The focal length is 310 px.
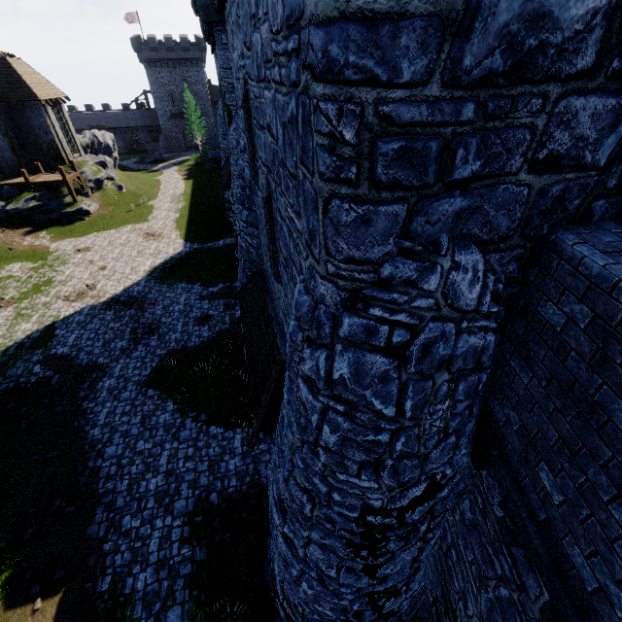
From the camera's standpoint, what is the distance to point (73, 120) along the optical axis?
57.6 metres

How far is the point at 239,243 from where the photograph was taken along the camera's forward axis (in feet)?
37.2

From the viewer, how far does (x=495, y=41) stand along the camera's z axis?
6.36 ft

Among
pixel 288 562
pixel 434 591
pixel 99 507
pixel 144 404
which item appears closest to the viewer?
pixel 288 562

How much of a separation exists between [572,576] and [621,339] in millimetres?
2159

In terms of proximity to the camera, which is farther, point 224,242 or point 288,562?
point 224,242

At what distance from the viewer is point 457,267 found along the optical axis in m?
2.69

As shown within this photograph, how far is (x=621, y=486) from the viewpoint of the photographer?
7.45ft

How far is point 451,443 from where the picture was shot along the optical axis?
3.71m

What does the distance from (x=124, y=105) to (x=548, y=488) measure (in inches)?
3230

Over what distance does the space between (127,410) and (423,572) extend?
41.9 ft

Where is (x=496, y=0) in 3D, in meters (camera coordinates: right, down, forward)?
(1.08, -1.81, 1.82)

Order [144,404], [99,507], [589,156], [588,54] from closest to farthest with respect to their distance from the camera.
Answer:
1. [588,54]
2. [589,156]
3. [99,507]
4. [144,404]

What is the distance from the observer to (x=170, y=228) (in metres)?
29.2

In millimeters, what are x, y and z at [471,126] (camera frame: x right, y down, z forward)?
(1145, -1312, 2215)

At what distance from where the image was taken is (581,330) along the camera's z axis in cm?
260

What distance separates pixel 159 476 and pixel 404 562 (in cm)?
968

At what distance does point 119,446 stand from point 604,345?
14.9 metres

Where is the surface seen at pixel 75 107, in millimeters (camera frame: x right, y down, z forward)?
(-45327, -39158, 59812)

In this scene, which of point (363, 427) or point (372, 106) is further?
point (363, 427)

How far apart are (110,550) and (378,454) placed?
11116 millimetres

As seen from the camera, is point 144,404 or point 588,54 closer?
point 588,54

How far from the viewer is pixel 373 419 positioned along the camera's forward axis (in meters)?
3.04
